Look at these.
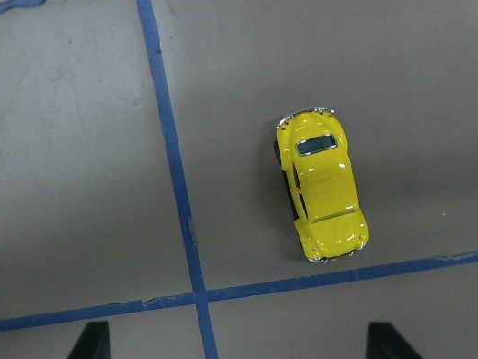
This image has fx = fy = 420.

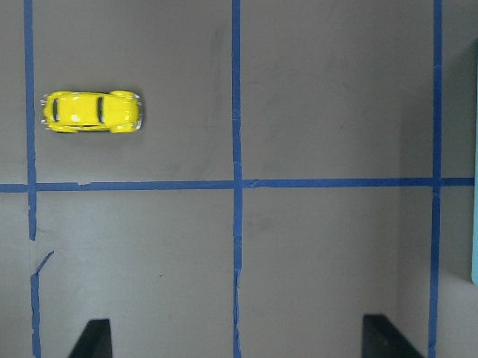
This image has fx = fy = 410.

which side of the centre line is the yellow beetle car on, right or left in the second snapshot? Left.
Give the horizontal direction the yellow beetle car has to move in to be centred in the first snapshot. Left.
